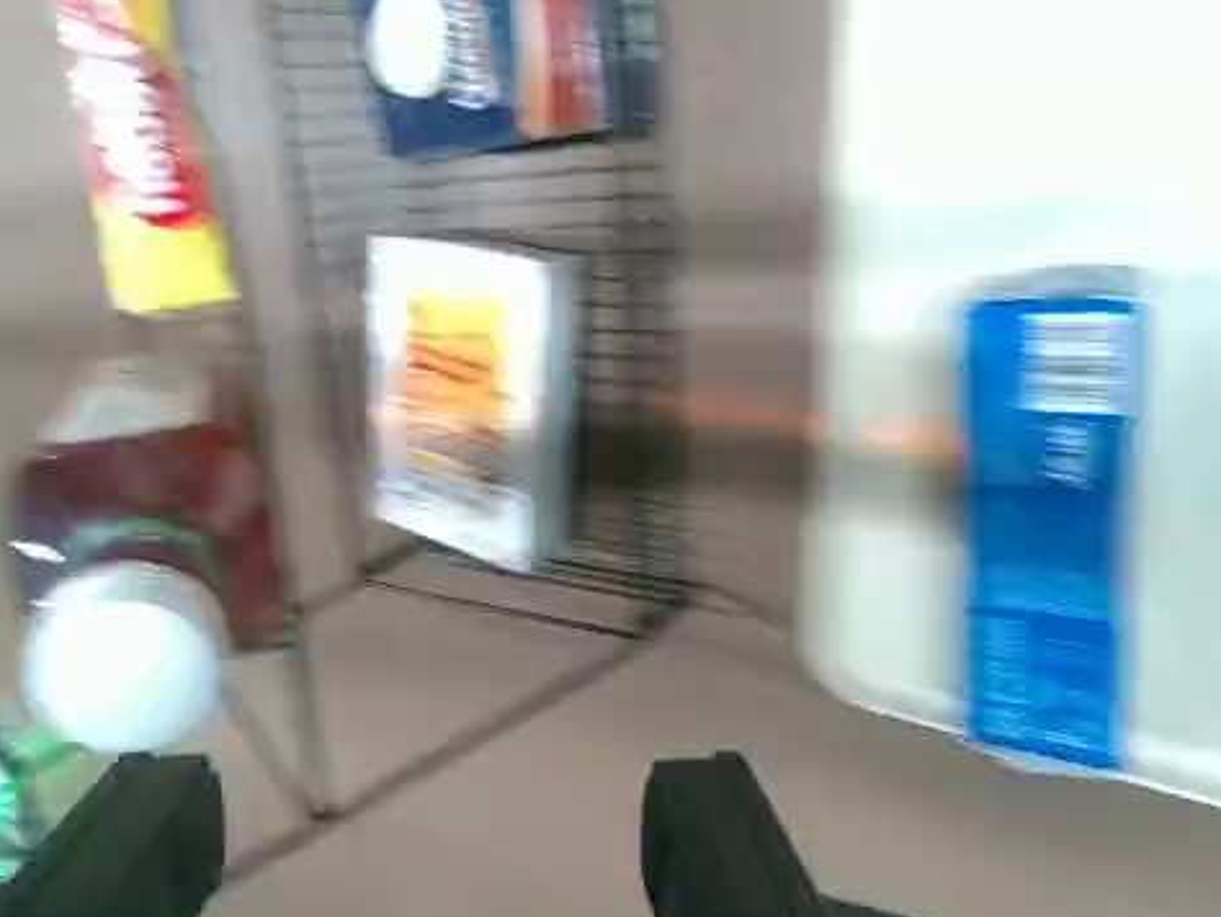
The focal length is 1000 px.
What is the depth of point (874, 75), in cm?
38.7
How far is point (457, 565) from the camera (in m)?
0.595
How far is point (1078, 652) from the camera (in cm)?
35.3
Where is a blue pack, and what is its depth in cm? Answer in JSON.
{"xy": [1052, 338], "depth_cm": 32.6}
